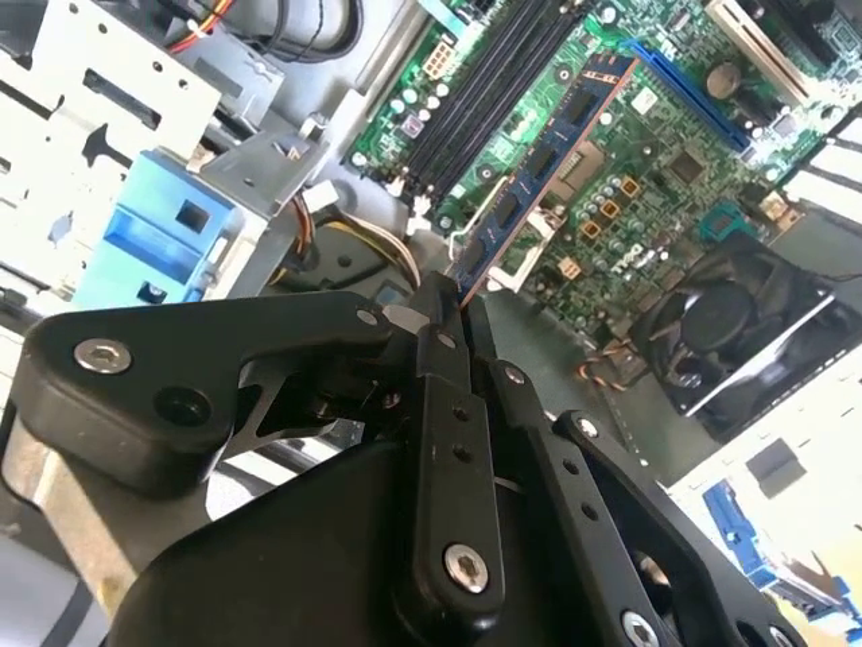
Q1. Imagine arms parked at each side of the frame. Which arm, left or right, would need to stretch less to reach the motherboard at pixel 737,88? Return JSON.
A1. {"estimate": "right"}

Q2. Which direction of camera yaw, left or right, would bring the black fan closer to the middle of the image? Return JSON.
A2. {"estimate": "right"}

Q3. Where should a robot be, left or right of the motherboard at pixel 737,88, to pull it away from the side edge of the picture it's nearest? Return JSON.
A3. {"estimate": "left"}

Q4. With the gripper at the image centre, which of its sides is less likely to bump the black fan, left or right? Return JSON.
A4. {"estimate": "left"}

